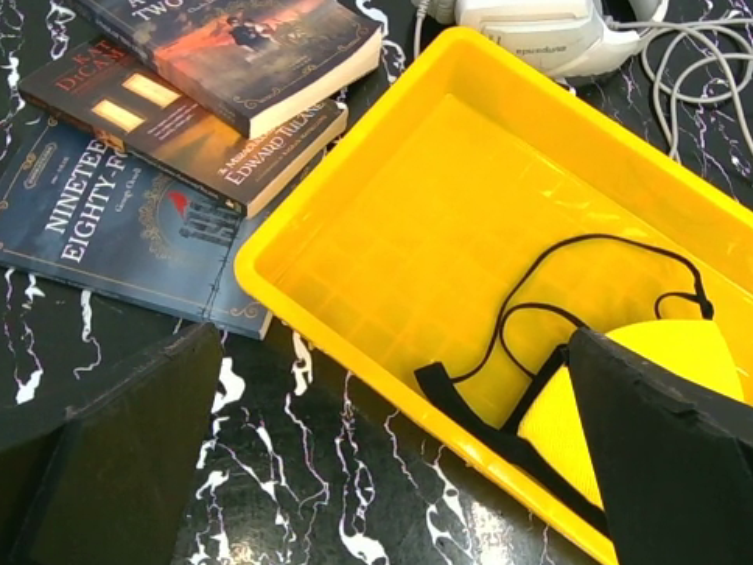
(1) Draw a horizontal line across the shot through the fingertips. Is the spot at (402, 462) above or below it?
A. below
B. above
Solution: A. below
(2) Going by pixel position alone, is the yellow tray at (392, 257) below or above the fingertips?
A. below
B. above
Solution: B. above
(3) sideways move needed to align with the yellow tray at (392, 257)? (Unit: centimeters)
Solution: 0.7 centimeters to the left
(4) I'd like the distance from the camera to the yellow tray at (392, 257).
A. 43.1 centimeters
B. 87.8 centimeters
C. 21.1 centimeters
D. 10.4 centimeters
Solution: A. 43.1 centimeters
